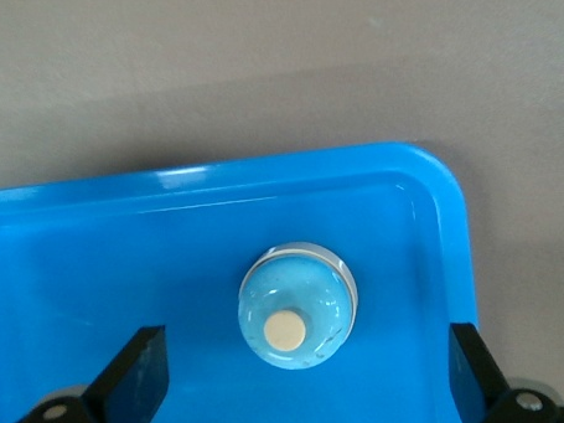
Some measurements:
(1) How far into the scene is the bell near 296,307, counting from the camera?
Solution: About 9.2 inches.
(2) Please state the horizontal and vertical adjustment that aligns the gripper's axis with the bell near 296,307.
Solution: Left: 0.4 inches, down: 0.8 inches.
